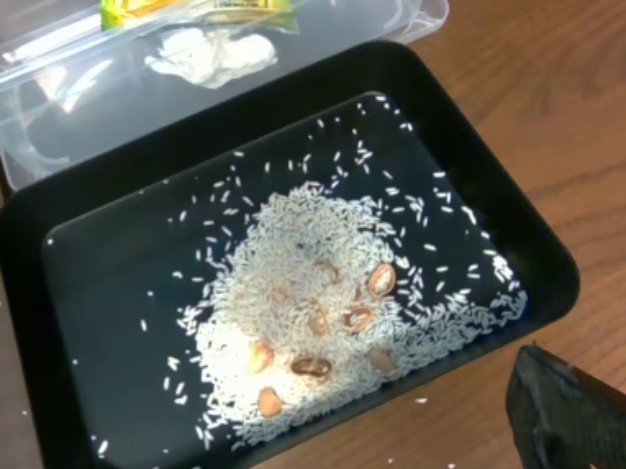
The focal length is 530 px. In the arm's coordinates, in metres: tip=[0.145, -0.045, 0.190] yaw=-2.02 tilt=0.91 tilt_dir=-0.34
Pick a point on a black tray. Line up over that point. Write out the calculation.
Black tray: pixel (92, 246)
Where the gripper would land: (292, 440)
Offset right in the image ~ -0.119 m
Offset up in the image ~ 0.109 m
Image right, in the arm's axes = (cos(yaw), sin(yaw)) = (cos(-2.02), sin(-2.02)) = (-0.434, -0.901)
Image up, in the arm's axes = (-sin(yaw), cos(yaw)) = (0.901, -0.434)
Move = offset right * image right + offset up * image up = -0.119 * (-0.434, -0.901) + 0.109 * (0.901, -0.434) = (0.150, 0.060) m
New position = tip + move = (0.145, -0.045) + (0.150, 0.060) = (0.295, 0.015) m
Distance to move = sqrt(0.150**2 + 0.060**2) = 0.162 m
Lined up before moving (within 0.02 m)? 0.162 >= 0.02, so no
